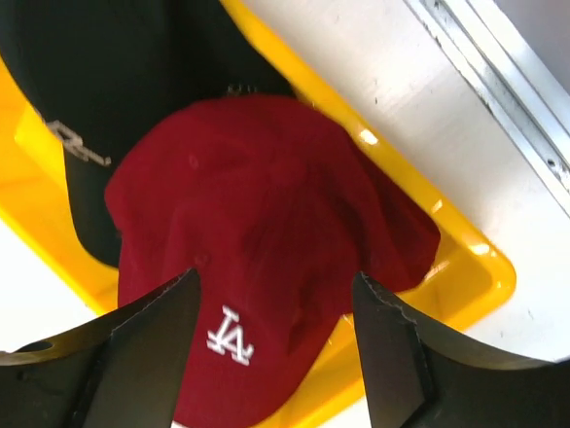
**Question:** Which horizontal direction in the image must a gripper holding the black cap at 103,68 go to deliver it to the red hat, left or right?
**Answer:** Right.

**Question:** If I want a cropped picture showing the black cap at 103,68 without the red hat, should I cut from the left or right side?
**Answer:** Right.

